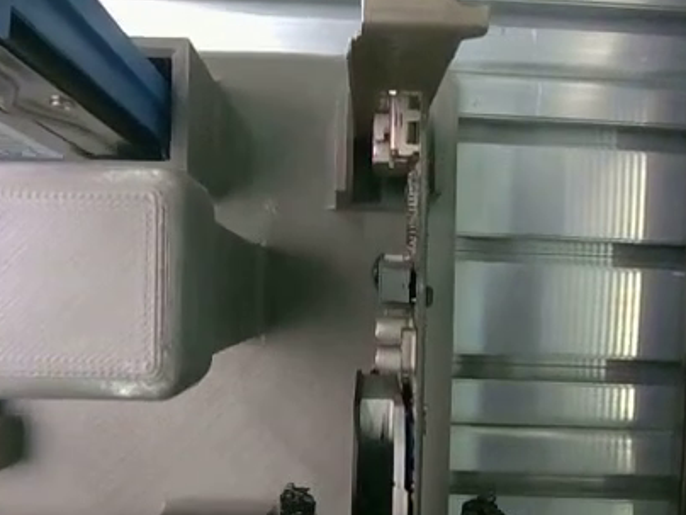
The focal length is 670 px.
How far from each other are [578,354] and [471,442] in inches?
1.86

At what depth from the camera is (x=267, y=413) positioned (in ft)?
0.717

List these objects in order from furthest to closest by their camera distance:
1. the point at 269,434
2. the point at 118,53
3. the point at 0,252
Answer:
the point at 269,434 → the point at 118,53 → the point at 0,252

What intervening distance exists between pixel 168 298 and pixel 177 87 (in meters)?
0.118

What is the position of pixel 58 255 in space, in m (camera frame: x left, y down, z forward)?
(0.034, 0.000, 0.080)

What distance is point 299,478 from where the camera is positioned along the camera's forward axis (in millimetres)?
217

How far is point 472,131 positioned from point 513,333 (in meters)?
0.070

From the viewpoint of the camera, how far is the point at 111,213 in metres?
0.080

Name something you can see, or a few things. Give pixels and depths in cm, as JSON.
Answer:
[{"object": "gpu", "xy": [379, 425], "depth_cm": 14.4}]

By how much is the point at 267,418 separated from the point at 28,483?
3.21 inches

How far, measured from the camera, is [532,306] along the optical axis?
22.5 cm

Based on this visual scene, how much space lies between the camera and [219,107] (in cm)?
21.8

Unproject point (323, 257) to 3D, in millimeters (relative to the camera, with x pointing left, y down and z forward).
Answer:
(6, 0, 221)

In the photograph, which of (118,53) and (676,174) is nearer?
(118,53)

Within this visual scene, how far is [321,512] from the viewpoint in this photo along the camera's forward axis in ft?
0.710

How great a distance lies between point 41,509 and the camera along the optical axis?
8.50 inches

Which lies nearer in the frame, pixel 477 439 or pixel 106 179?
pixel 106 179

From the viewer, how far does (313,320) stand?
220 mm
